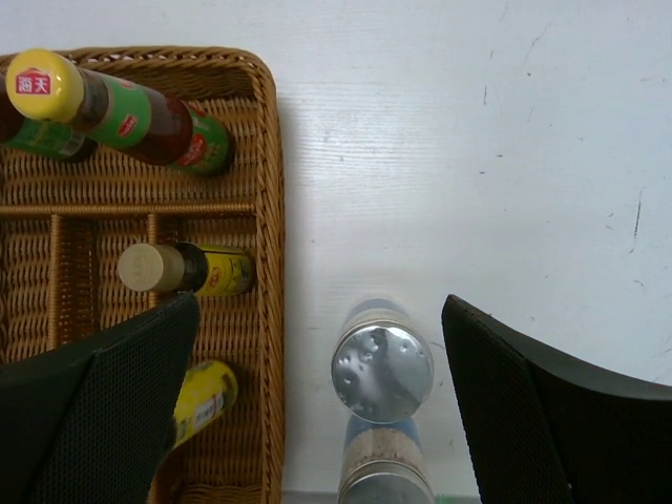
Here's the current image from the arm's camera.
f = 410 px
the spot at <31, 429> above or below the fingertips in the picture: Below.
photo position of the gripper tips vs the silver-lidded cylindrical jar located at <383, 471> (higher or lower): Higher.
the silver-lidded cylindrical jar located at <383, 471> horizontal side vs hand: Right.
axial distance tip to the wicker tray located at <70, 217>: 16.6 cm.
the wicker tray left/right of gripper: Left.
